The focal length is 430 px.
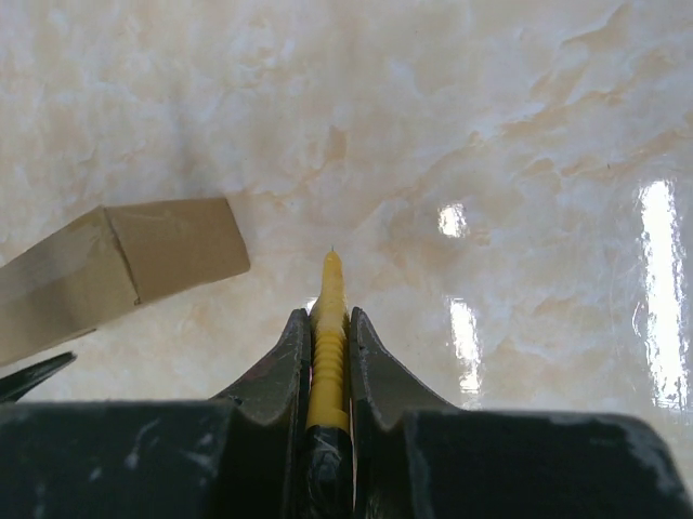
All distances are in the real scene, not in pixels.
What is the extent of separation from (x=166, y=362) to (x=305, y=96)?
0.229 metres

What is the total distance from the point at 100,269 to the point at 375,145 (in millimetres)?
158

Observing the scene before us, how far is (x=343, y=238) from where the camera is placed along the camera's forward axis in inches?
10.09

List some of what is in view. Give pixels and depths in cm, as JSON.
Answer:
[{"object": "yellow utility knife", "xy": [328, 335], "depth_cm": 12.0}]

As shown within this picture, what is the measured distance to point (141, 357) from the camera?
34.5cm

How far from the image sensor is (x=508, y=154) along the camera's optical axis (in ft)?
0.698

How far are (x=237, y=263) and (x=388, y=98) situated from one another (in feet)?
0.454

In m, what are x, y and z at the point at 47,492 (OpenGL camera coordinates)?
(-0.021, -0.016, -0.030)

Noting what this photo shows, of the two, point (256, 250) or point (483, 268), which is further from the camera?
point (256, 250)

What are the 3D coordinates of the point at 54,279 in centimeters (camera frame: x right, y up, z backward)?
(-15.6, -0.9, -22.4)

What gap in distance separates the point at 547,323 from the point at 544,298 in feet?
0.043

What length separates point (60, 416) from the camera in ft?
0.110

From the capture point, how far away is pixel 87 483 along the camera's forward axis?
30mm

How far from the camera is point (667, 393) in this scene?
0.200 meters

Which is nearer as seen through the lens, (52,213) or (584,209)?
(584,209)

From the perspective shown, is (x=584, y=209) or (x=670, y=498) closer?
(x=670, y=498)

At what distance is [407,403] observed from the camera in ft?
0.242

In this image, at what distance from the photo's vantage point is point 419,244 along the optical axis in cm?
23.8
